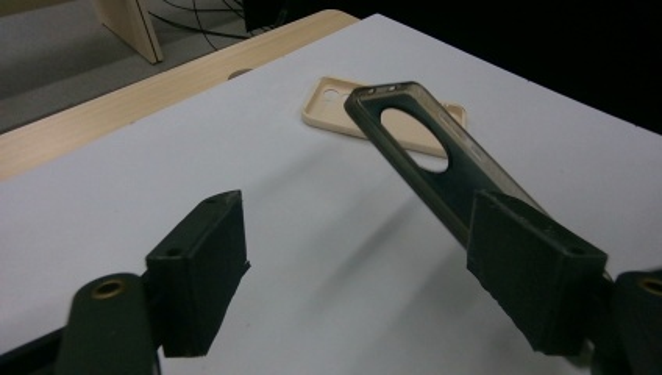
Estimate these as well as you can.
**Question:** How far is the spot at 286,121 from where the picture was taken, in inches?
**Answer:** Roughly 14.0 inches

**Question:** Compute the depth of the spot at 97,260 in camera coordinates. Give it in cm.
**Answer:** Roughly 24.2 centimeters

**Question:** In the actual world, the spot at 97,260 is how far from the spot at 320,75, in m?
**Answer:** Roughly 0.297 meters

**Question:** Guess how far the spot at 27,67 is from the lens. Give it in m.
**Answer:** Roughly 1.509 meters

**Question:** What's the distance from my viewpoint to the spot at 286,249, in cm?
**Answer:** Roughly 25.9 centimeters

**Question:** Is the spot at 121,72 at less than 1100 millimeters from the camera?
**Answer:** No

